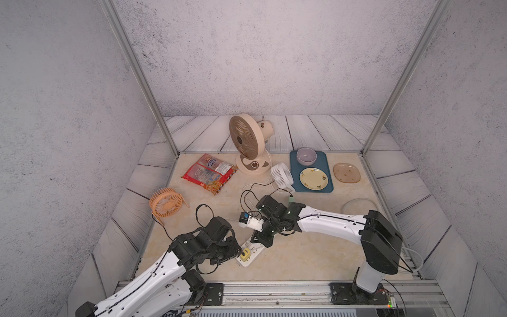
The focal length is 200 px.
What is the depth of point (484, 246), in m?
0.61
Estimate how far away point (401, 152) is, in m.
0.96
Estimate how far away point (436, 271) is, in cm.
77.3
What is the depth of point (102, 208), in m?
0.69
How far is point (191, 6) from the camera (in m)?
0.73
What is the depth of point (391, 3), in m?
0.72
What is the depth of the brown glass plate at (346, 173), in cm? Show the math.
Physical size ≈ 14.6 cm
Edges: (333, 173), (359, 173)
Size in pixels = 359 − 333 = 26 px
Depth = focal length × physical size / size in pixels = 200 × 14.6 / 26 = 112.3 cm
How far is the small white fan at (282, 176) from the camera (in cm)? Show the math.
Physical size ≈ 14.7 cm
Edges: (276, 163), (289, 189)
Size in pixels = √((289 − 276)² + (189 − 163)²) = 29 px
Depth = focal length × physical size / size in pixels = 200 × 14.7 / 29 = 101.4 cm
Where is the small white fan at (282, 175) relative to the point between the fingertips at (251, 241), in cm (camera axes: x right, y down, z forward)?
14.2, -25.4, 18.4
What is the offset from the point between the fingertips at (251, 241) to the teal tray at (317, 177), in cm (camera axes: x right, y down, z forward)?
35.1, -23.4, 31.2
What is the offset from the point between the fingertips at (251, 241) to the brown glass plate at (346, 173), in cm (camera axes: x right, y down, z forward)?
52.3, -25.7, 34.6
